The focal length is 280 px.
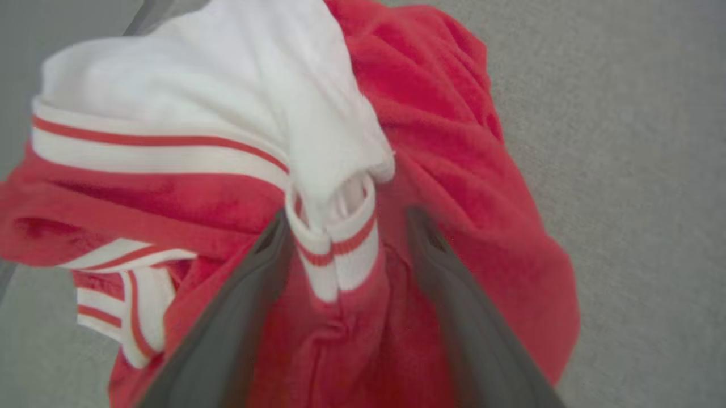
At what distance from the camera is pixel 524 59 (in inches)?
6.47

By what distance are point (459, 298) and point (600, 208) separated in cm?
13.7

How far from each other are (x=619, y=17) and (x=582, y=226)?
0.155 m

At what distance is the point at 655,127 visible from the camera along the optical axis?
0.524ft

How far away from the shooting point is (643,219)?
149mm

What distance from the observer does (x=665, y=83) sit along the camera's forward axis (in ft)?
0.550

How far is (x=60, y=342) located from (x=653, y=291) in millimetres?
338

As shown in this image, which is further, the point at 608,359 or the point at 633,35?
the point at 633,35

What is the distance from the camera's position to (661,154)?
0.513 feet

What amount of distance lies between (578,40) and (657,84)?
0.194ft

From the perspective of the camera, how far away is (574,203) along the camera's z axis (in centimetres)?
14.9

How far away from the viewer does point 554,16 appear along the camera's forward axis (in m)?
0.173

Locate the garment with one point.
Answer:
(454, 169)

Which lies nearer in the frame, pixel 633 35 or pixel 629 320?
pixel 629 320

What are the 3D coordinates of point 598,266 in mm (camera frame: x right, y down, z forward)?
(128, 38, 144)

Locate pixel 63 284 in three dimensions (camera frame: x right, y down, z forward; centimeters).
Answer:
(-17.3, 5.2, 15.4)

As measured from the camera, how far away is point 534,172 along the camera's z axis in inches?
5.95
